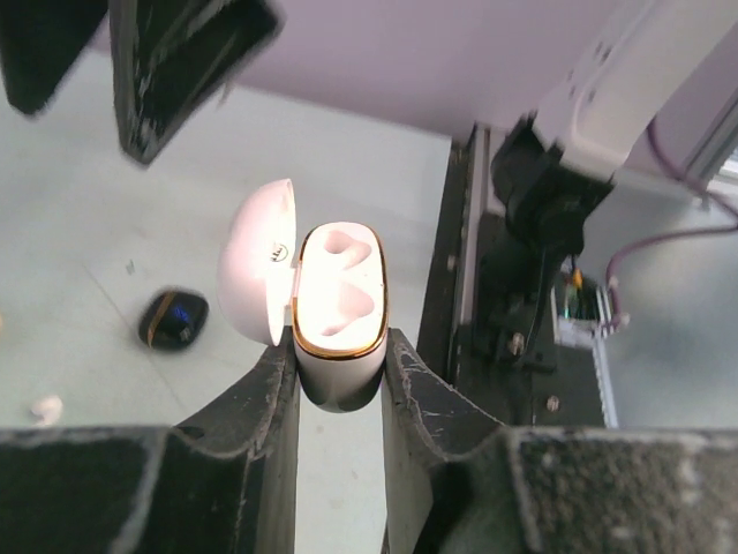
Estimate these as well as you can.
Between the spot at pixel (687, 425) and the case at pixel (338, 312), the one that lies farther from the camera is the spot at pixel (687, 425).
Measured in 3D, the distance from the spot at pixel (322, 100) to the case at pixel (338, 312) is 67 centimetres.
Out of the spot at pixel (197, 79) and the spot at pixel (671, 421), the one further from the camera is the spot at pixel (671, 421).
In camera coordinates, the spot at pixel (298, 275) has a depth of 12 centimetres.
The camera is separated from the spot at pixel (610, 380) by 42 centimetres.
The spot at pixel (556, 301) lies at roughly 47 centimetres from the camera.
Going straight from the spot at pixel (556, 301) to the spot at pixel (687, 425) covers 14 centimetres.
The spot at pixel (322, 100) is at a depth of 72 centimetres.
